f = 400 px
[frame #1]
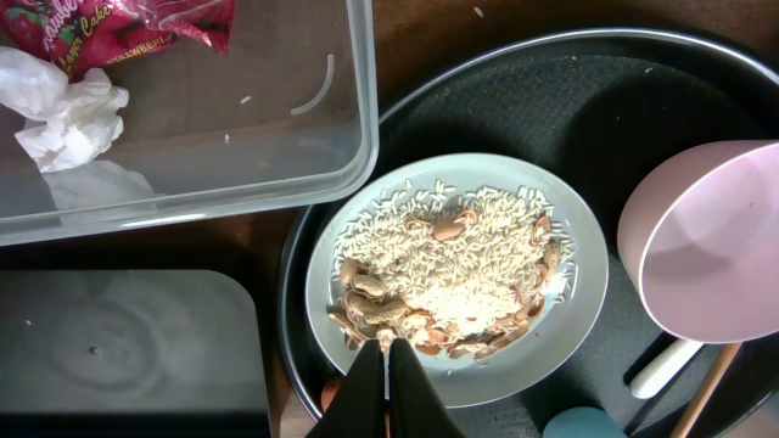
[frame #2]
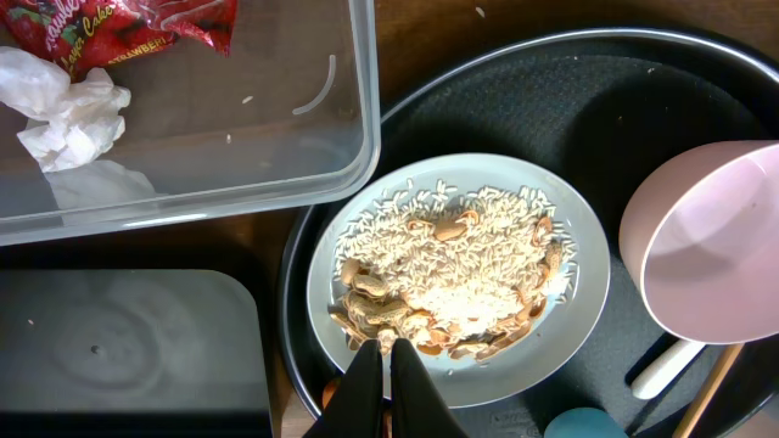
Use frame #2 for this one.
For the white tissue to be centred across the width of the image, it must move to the right.
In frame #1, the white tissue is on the left.
